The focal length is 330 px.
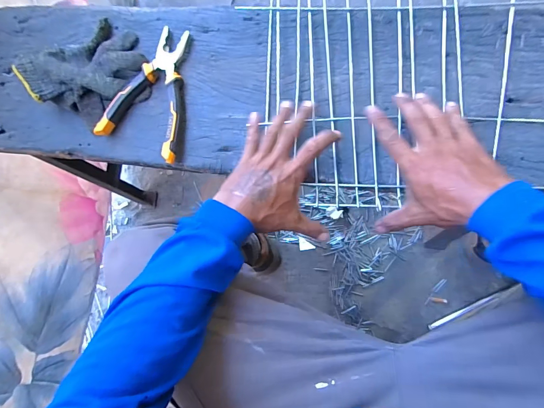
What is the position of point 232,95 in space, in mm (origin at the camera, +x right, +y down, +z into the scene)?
(-56, -155, 486)

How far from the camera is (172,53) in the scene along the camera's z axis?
50.1cm

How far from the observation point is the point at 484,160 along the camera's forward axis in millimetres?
330

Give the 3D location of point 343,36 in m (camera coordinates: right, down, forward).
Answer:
(0.099, -0.230, 0.469)

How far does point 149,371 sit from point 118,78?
42.0 centimetres

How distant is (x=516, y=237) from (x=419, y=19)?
0.32 m

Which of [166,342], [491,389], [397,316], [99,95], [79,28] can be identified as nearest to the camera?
[166,342]

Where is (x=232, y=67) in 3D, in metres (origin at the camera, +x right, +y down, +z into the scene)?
(-0.057, -0.197, 0.492)

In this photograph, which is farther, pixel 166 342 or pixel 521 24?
pixel 521 24

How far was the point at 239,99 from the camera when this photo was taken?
48.3 cm

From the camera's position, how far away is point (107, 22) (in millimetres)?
535

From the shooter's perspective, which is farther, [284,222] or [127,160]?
[127,160]

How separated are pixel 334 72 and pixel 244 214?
248 mm

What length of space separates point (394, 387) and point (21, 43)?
2.478 feet

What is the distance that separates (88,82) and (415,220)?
1.578ft

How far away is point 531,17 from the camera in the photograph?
0.42 m

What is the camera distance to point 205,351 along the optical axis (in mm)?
367

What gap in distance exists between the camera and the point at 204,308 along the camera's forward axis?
331 millimetres

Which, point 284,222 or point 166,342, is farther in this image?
point 284,222

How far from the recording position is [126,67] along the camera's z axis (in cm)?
49.2

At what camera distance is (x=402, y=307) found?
77.5cm

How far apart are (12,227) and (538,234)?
806 mm

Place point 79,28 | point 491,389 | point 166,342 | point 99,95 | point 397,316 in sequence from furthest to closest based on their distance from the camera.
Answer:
1. point 397,316
2. point 79,28
3. point 99,95
4. point 491,389
5. point 166,342
